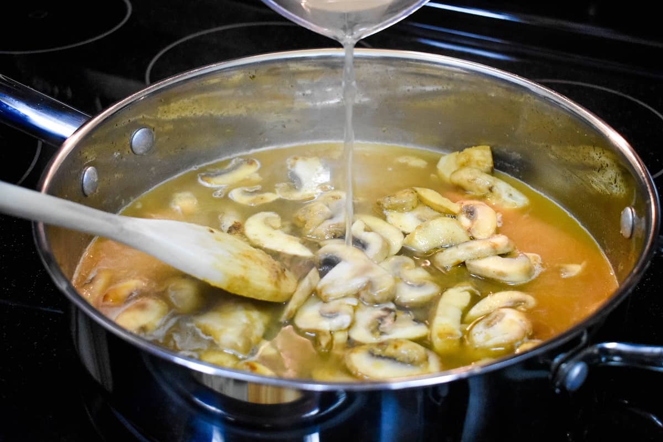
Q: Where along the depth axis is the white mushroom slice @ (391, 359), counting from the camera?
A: 50.7 cm.
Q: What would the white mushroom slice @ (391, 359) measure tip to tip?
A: 4.4 cm.
